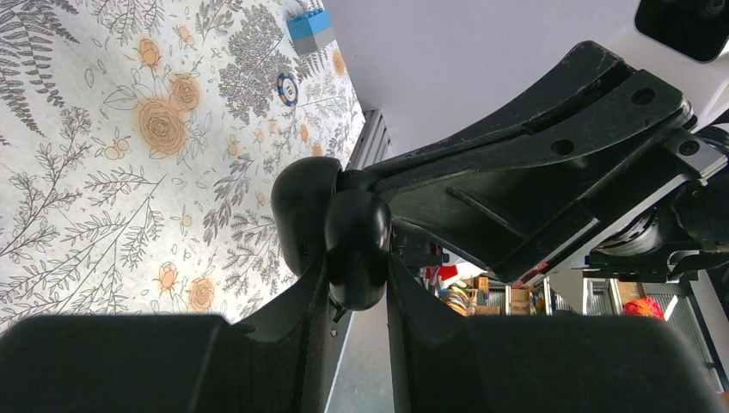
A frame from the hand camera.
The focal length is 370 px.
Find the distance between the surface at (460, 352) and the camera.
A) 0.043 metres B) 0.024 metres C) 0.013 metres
A
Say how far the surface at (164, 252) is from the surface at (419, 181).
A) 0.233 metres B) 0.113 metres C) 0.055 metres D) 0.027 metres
A
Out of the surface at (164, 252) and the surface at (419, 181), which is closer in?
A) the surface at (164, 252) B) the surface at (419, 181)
B
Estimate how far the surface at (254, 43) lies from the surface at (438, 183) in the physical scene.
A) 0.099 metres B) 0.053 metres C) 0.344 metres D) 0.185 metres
C
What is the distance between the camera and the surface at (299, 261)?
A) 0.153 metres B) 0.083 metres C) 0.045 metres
A
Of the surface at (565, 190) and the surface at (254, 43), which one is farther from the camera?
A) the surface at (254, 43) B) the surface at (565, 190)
A
